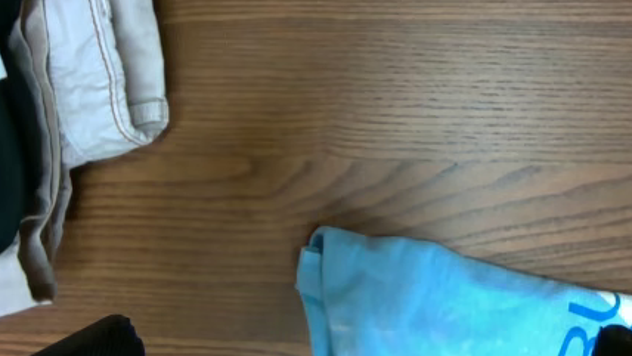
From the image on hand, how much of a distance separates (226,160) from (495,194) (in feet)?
0.573

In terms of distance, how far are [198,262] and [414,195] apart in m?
0.148

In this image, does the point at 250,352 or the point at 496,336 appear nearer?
the point at 496,336

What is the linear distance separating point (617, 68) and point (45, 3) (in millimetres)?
324

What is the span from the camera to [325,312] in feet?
0.995

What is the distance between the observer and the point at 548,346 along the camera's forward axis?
279mm

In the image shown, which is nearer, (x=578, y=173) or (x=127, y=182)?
(x=578, y=173)

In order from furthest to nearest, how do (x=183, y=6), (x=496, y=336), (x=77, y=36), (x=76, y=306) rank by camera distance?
(x=76, y=306) → (x=183, y=6) → (x=496, y=336) → (x=77, y=36)

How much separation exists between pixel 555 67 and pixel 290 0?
0.173 meters

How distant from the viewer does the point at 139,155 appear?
325 mm

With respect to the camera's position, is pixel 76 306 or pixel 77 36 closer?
pixel 77 36

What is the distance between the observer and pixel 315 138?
1.016 ft

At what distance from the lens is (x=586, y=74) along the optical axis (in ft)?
0.932

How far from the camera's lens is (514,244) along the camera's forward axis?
0.979 ft

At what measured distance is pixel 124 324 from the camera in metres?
0.097

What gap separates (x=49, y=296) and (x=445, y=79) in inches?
10.31

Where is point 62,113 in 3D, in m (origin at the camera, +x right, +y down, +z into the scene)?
(-0.130, -0.034, 0.261)

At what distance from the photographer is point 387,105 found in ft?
0.991

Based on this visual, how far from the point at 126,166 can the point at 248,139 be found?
8.3 centimetres

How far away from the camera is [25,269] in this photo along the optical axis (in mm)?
261

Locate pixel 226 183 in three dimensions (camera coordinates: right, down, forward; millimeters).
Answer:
(-57, 4, 319)

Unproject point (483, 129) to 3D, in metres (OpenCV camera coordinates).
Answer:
(0.107, -0.031, 0.295)

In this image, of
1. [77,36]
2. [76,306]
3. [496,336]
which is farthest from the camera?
[76,306]
